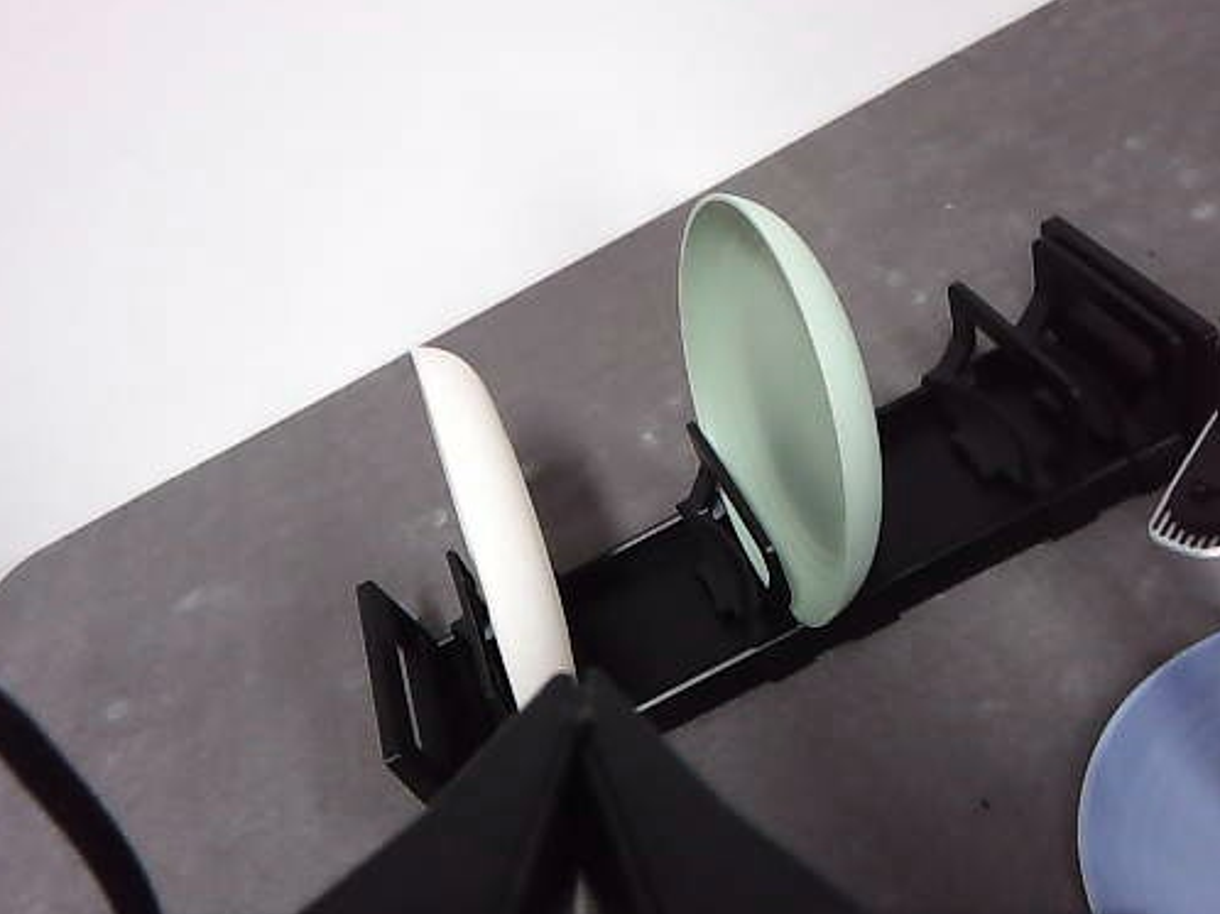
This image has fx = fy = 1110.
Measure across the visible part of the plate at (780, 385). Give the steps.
True size ≈ 18.0 cm
Edge pixels: (714, 194), (849, 599)
Size in pixels = √((849 - 714)² + (599 - 194)²) = 427 px
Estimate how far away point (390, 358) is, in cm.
86.7
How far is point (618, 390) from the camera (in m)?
0.729
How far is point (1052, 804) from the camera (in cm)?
44.7
